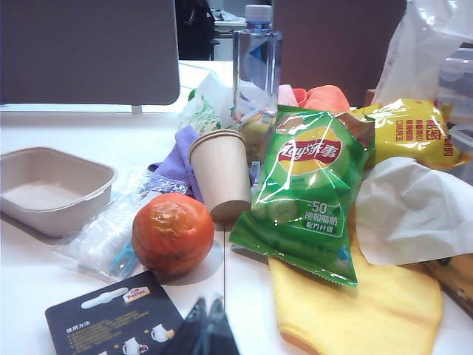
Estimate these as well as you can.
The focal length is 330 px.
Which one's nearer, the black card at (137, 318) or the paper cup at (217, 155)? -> The black card, it seems.
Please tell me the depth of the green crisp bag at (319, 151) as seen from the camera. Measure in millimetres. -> I'd estimate 337 millimetres.
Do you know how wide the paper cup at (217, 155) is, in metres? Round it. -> Something like 0.06 metres.
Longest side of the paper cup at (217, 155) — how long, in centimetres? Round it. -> About 11 centimetres, I think.
